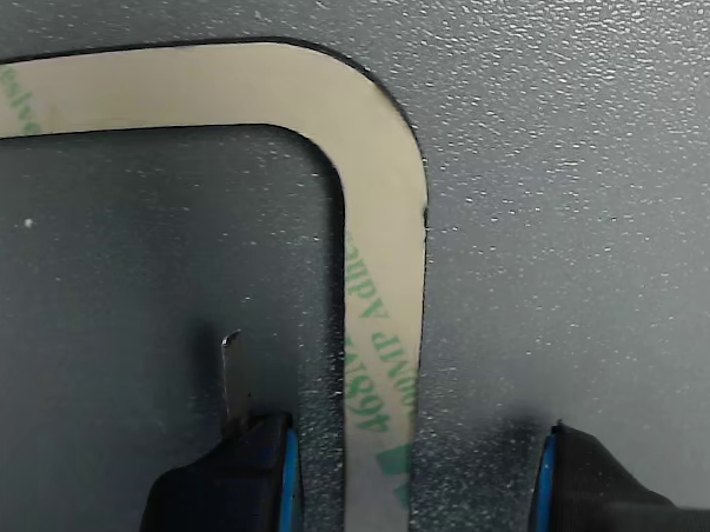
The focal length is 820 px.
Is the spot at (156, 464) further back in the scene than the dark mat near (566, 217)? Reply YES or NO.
YES.
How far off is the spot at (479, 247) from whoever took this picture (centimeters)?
Roughly 11.5 centimeters.
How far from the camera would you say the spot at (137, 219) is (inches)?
That's 4.5 inches.
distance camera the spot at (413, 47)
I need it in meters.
0.103 meters from the camera.
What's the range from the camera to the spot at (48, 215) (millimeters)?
It's roughly 115 millimeters from the lens.
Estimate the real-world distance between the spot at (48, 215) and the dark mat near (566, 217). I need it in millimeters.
That's roughly 77 millimeters.
